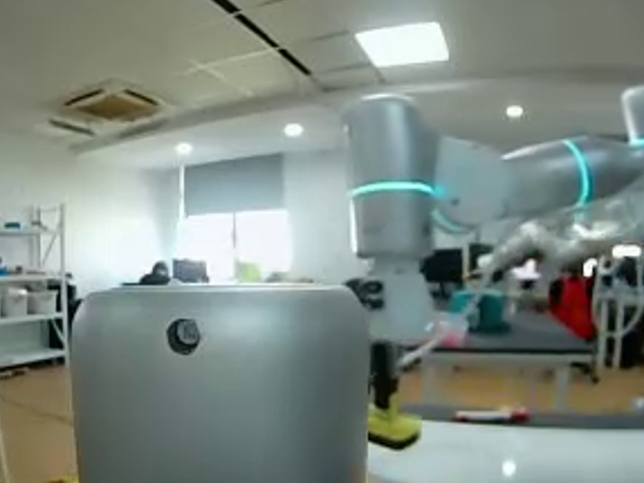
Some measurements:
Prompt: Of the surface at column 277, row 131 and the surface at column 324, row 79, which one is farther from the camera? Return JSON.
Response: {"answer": "surface at column 277, row 131"}

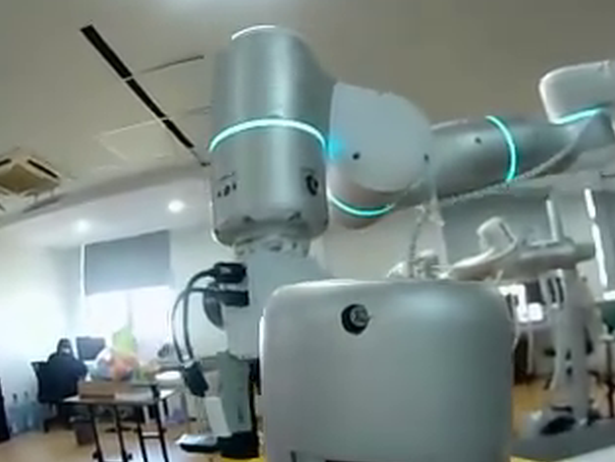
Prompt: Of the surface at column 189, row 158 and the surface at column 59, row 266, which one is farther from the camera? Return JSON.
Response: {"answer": "surface at column 59, row 266"}

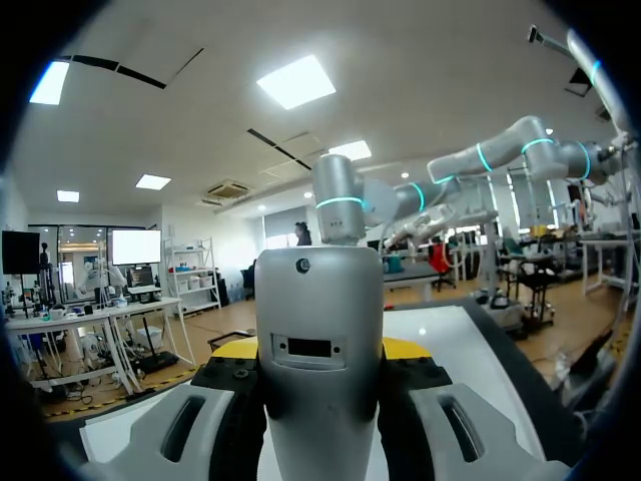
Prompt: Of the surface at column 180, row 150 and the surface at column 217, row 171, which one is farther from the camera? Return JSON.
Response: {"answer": "surface at column 217, row 171"}

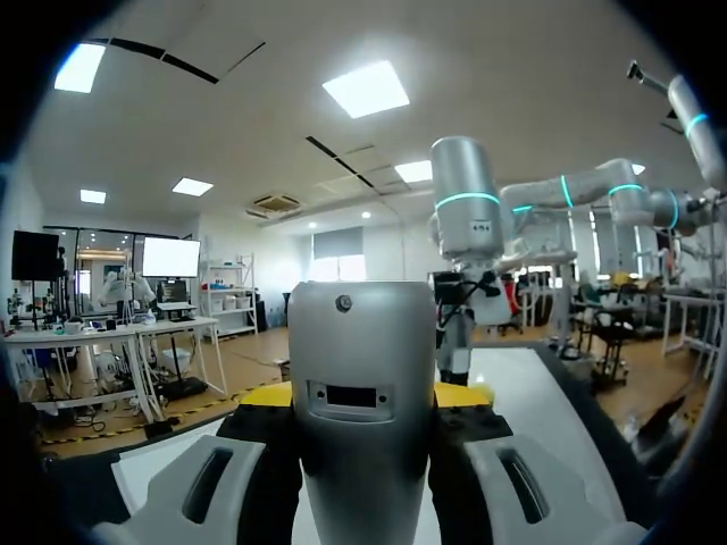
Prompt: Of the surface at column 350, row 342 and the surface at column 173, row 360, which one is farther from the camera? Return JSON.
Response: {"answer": "surface at column 173, row 360"}

